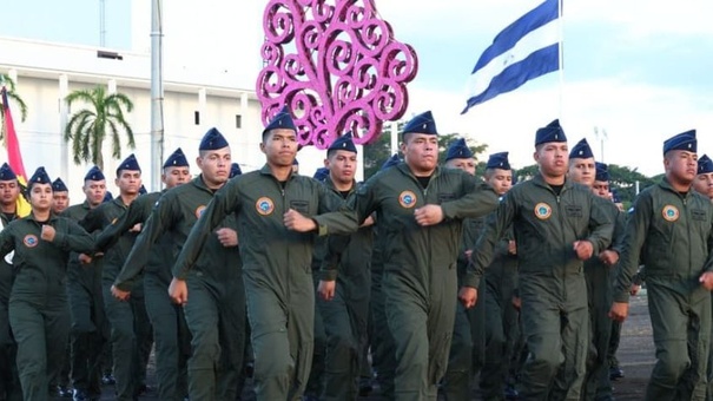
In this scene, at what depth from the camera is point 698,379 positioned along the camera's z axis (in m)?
9.78

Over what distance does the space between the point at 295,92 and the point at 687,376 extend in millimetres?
26180

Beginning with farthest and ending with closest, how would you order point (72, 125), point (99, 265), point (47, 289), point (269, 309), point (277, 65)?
point (72, 125), point (277, 65), point (99, 265), point (47, 289), point (269, 309)

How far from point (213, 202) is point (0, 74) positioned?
52.7 m

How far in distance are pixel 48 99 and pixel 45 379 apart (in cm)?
5773

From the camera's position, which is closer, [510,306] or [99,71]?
[510,306]

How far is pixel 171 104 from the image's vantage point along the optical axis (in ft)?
232

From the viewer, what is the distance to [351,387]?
11.1 meters

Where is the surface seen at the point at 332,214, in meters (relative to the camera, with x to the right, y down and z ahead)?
(-0.16, 0.09, 8.98)

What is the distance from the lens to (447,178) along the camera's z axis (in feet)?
31.4

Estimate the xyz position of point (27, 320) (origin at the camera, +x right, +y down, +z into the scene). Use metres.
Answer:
(-2.83, 1.03, 11.07)

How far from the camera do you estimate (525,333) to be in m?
9.74

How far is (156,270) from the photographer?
11.1 m

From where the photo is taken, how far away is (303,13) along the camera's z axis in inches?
1412

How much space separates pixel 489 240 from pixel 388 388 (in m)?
1.91

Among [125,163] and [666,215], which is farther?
[125,163]

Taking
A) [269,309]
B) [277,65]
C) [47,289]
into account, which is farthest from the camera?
[277,65]

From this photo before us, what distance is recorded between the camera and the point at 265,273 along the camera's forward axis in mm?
8883

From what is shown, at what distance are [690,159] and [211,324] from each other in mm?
3947

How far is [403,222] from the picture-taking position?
9.34 meters

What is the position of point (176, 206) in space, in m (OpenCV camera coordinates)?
(-1.47, 0.05, 10.47)

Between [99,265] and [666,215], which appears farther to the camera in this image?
[99,265]

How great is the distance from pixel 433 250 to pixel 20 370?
3.92 meters
